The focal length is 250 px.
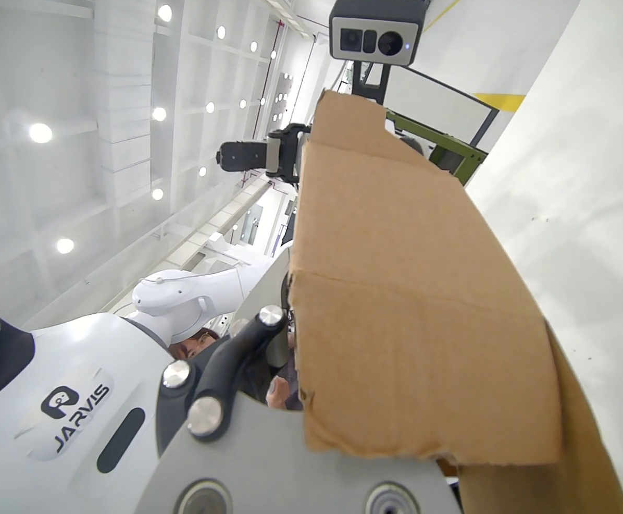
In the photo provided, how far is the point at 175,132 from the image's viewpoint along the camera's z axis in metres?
4.573

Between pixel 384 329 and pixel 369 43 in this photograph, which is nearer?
pixel 384 329

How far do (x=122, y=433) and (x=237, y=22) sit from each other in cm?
708.6

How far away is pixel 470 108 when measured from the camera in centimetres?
128.3

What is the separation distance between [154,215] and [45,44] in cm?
314.0

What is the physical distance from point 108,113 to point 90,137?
0.489 meters

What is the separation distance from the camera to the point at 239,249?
20.500 ft

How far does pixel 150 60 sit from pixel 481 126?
5.148 m

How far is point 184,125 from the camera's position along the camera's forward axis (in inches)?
192.32

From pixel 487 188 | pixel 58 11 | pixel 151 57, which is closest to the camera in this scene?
pixel 487 188

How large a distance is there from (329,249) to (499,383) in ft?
0.195

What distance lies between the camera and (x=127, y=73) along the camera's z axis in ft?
11.555

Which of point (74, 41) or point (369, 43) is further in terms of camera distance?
point (74, 41)

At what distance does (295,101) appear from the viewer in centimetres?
653.6

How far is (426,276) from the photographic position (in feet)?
0.260

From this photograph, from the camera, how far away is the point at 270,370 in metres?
0.084

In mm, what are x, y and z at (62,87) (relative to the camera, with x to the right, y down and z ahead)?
(-3519, -2376, 2989)

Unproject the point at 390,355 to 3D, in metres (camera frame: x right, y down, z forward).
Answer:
(0.020, 0.025, 0.065)

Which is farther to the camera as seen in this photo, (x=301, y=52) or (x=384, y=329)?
(x=301, y=52)

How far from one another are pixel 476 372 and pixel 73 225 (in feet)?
17.220

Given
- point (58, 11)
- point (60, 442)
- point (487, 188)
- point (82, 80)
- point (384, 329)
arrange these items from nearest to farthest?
point (384, 329) < point (60, 442) < point (487, 188) < point (58, 11) < point (82, 80)

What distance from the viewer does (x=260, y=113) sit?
6.875 meters

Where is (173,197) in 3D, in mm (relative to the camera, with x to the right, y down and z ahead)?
(-3079, -1328, 5297)
